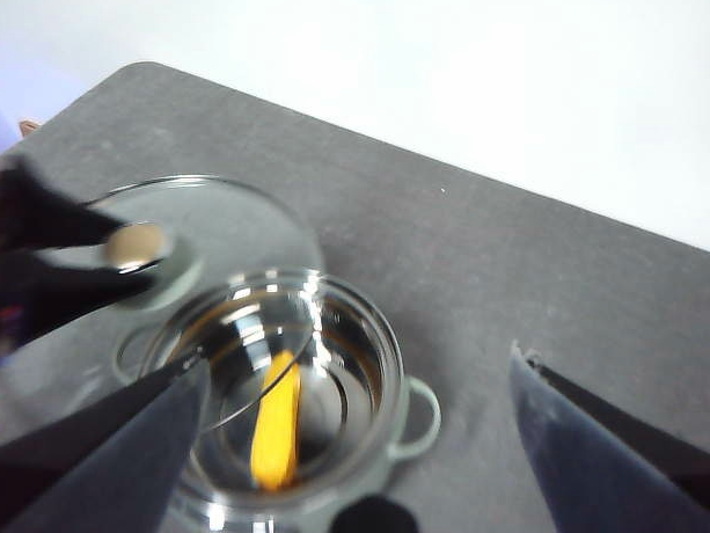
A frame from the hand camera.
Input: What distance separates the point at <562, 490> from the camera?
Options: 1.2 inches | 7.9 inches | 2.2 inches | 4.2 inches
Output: 4.2 inches
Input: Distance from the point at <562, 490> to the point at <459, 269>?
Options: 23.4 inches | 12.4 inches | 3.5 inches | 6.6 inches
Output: 23.4 inches
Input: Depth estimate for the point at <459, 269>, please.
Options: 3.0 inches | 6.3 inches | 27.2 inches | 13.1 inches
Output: 27.2 inches
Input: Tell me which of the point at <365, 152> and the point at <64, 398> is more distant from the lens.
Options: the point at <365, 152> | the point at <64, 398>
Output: the point at <365, 152>
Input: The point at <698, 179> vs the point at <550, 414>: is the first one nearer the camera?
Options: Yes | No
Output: No
